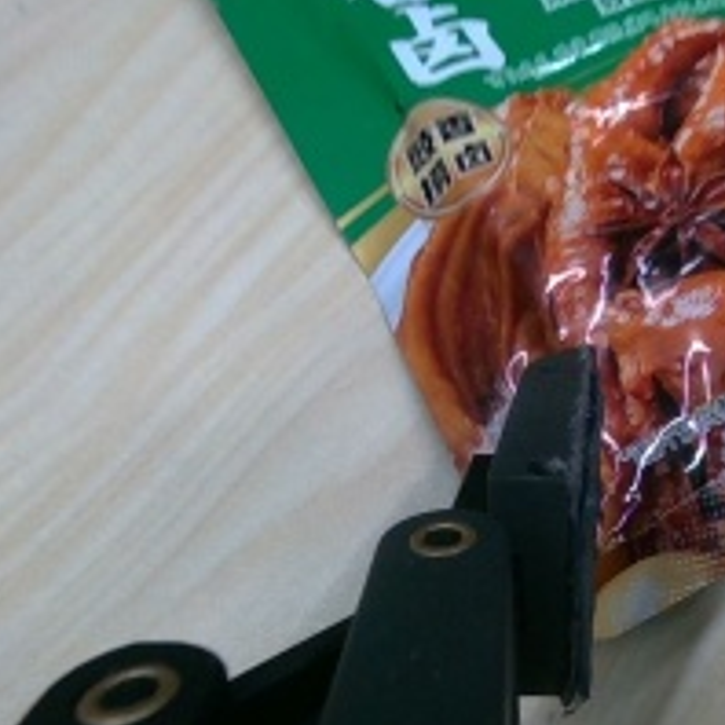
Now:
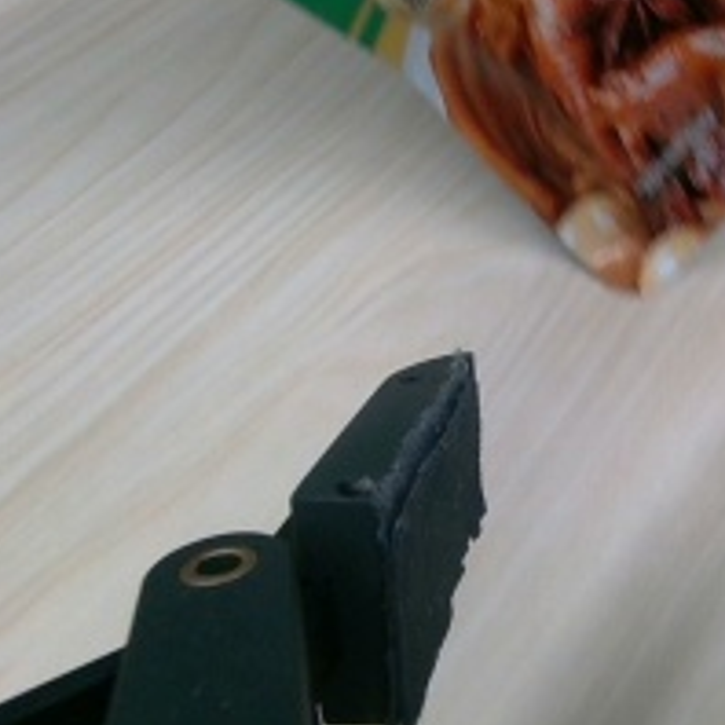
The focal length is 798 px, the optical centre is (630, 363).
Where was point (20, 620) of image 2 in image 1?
out of view
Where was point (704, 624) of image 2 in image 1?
out of view
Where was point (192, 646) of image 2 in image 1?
on the gripper
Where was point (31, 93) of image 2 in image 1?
out of view
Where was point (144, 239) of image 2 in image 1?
out of view
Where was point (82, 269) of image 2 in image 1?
out of view
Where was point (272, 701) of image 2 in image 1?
on the gripper
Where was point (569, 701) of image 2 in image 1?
out of view
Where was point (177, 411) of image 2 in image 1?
out of view
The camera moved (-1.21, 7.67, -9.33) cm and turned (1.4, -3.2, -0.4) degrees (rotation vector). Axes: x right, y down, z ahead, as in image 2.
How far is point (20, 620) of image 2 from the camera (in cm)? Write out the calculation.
Match in image 1: out of view, so can't triangulate
Depth by eye ≈ 16.4 cm
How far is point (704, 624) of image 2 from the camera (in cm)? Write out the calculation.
Match in image 1: out of view, so can't triangulate
Depth by eye ≈ 16.4 cm
